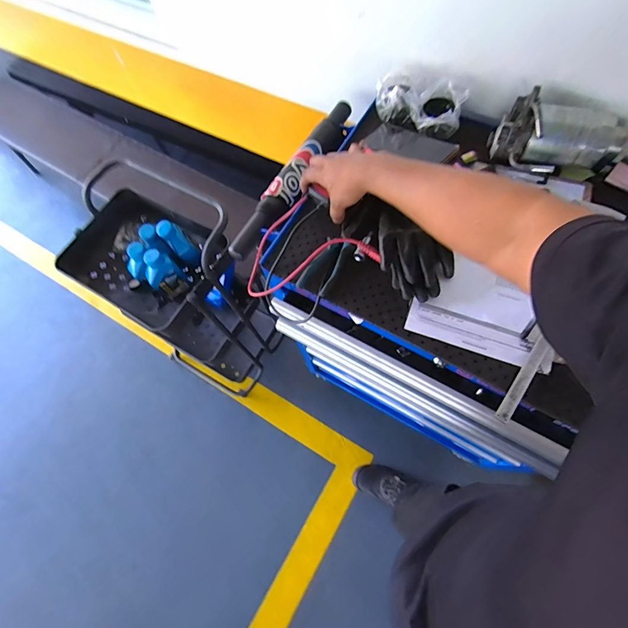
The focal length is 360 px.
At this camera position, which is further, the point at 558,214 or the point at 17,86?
the point at 17,86

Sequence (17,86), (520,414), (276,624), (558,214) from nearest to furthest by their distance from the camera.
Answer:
(558,214), (520,414), (276,624), (17,86)

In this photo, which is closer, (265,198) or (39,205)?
(265,198)

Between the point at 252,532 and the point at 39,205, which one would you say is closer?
the point at 252,532

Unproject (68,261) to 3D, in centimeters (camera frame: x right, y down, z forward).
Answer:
(-62.2, -13.3, 91.9)

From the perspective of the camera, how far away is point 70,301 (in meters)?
1.68

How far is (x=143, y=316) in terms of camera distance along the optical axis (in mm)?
907

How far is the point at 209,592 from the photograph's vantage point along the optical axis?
4.128ft

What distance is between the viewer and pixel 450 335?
0.55 meters

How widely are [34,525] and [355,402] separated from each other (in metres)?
1.27

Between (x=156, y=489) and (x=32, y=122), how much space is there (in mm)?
1913

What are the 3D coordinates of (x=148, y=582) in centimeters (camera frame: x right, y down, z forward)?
(-57.3, 92.8, 125.3)

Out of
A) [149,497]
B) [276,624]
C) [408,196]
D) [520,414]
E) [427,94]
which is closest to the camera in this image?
[408,196]

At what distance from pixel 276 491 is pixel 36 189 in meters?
1.96

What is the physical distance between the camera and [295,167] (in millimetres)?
723

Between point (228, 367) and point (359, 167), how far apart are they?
3.464 feet

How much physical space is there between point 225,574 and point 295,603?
26.0cm

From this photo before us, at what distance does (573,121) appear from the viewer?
0.57 m

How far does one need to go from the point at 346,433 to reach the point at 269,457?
307 mm

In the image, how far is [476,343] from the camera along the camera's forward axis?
1.768 ft

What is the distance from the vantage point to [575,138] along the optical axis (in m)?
0.57

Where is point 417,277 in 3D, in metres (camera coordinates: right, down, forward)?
(0.157, -0.055, 0.551)

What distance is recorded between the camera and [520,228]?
34.6cm
